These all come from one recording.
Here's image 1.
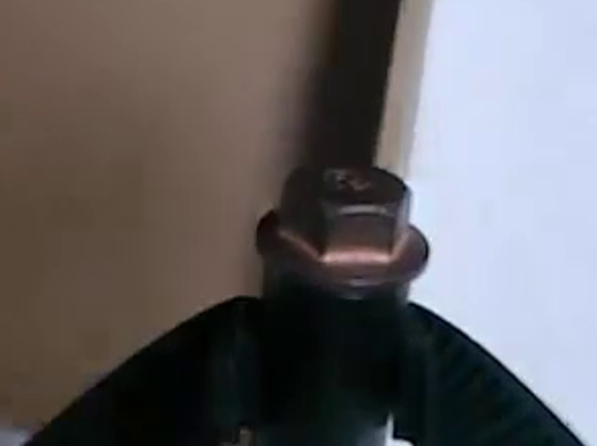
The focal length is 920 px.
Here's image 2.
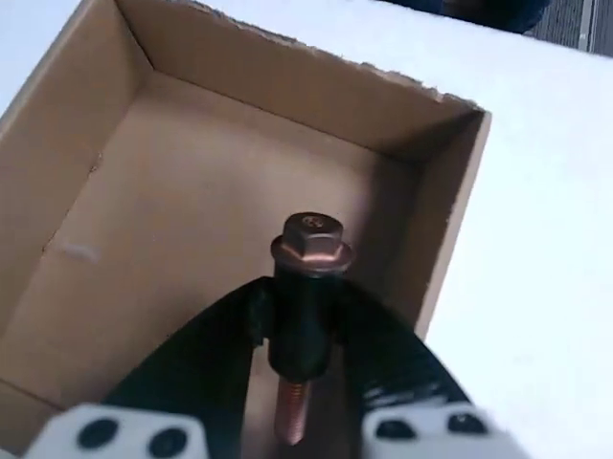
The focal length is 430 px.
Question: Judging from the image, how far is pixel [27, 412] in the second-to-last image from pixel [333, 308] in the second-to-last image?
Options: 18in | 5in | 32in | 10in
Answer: 5in

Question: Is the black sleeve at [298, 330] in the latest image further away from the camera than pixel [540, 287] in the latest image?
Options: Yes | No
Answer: No

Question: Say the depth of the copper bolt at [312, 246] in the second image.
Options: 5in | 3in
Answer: 5in

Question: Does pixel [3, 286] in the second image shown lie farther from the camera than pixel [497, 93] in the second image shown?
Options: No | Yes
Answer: No

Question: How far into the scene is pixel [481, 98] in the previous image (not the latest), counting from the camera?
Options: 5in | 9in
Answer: 9in

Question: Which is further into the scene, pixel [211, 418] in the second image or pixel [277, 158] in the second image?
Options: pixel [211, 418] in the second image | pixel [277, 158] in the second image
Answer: pixel [277, 158] in the second image

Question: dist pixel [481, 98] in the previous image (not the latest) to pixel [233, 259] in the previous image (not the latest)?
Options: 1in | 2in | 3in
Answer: 3in

